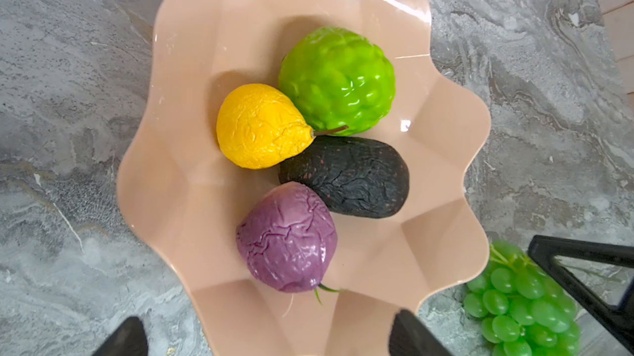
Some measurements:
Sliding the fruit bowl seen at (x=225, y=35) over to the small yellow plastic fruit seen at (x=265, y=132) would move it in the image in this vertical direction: down.
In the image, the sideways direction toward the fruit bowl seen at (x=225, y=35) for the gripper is left.
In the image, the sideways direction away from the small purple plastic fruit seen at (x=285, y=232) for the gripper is left.
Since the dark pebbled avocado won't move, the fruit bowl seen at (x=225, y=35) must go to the right in the image to meet it.
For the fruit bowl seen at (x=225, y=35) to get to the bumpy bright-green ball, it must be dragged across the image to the right.
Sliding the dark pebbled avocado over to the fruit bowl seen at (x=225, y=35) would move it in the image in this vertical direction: up.
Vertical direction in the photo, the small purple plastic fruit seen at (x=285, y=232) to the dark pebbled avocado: up.
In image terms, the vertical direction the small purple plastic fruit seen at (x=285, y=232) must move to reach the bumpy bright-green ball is up.
